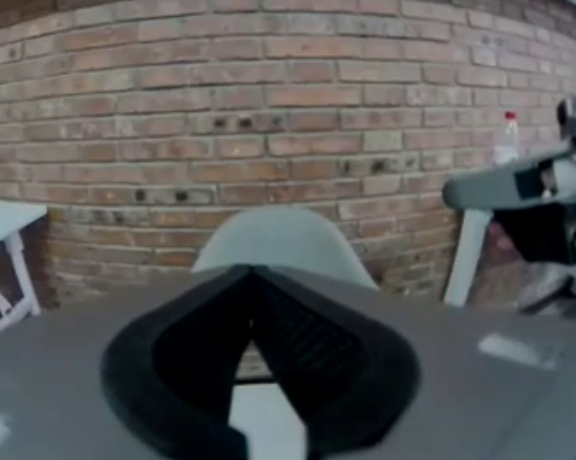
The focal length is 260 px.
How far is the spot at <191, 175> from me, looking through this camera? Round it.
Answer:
about 59 centimeters
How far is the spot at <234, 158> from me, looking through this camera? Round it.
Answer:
about 59 centimeters
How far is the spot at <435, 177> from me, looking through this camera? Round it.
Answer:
about 71 centimeters
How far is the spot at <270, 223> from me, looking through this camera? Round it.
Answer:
about 54 centimeters
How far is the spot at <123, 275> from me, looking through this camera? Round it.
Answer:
about 69 centimeters
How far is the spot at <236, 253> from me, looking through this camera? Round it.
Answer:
about 53 centimeters
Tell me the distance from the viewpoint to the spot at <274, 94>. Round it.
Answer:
about 54 centimeters
